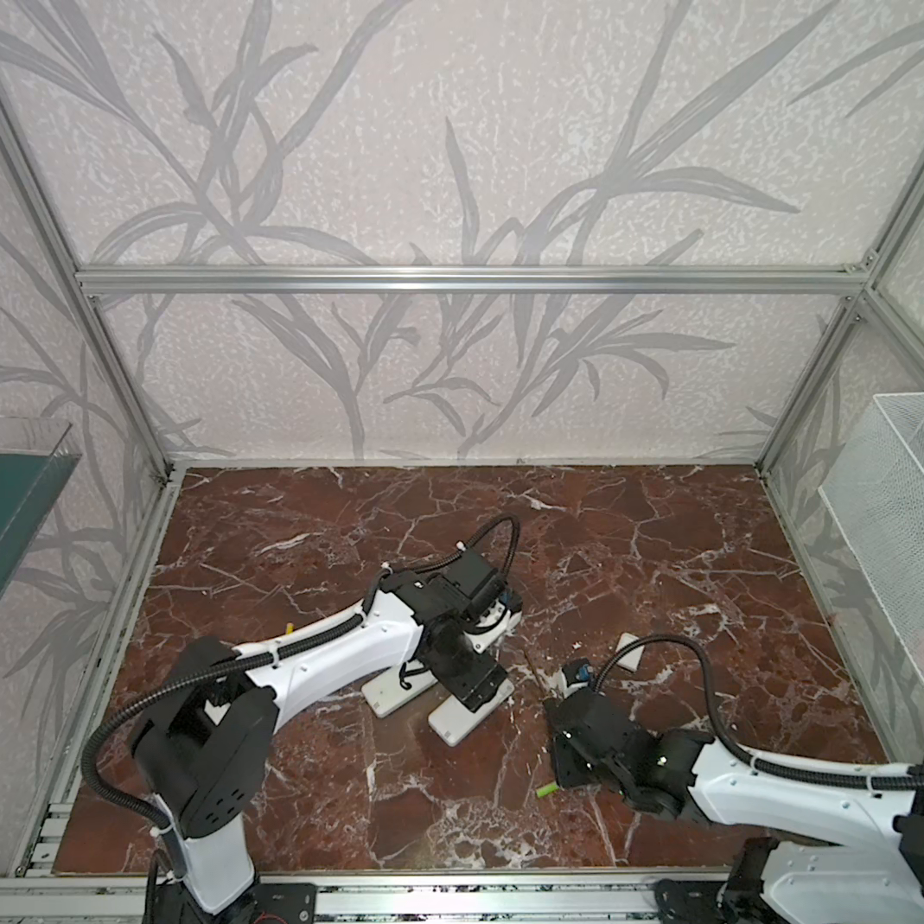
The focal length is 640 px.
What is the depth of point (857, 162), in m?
0.870
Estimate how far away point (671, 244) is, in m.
0.958
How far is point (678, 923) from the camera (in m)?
0.747
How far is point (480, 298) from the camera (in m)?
1.027
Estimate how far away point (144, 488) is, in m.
1.246
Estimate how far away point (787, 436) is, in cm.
120.6
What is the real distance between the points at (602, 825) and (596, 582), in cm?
39.0
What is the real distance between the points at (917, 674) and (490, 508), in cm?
67.2
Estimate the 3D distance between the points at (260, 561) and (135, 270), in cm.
49.6
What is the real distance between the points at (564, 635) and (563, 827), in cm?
28.5
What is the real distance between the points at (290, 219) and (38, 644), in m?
0.718
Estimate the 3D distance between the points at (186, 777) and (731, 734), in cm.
76.5
